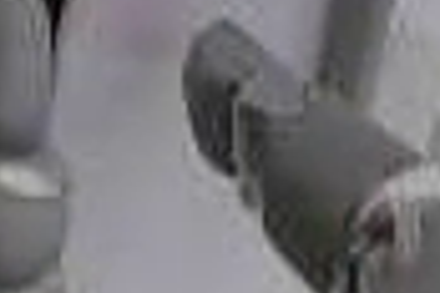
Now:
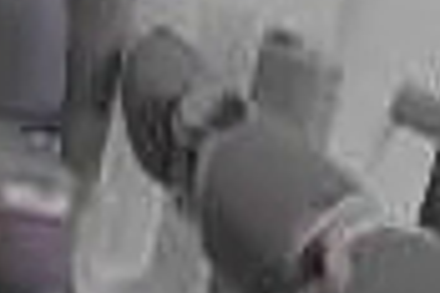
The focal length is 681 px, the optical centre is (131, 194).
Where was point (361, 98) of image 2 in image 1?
out of view
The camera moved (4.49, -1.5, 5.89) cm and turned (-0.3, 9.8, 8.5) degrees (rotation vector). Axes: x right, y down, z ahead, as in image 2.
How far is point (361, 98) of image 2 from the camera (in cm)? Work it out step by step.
In image 1: out of view, so can't triangulate
Depth ≈ 25.5 cm
